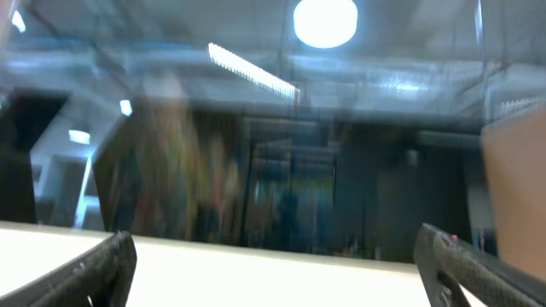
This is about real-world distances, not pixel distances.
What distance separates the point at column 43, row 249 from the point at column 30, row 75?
About 74.3 cm.
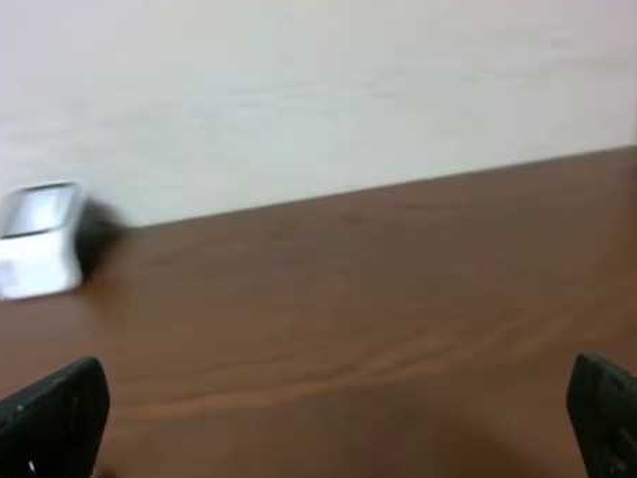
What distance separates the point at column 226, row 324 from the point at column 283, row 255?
About 11.4 cm.
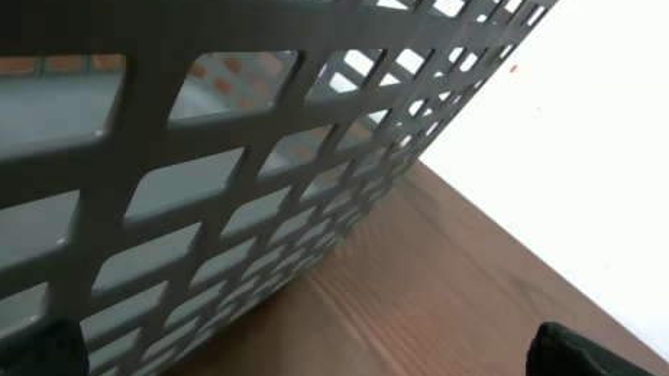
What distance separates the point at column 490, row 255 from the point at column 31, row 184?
About 54.1 cm.
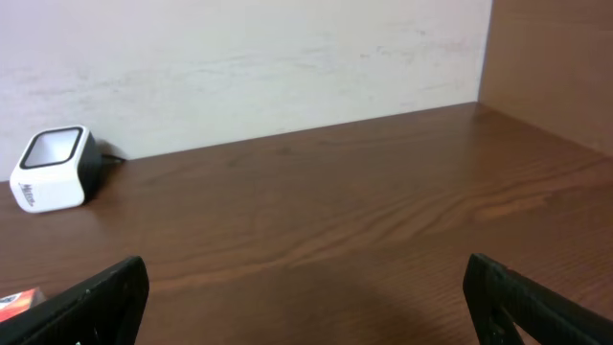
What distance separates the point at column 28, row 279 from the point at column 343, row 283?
About 34.0 cm.
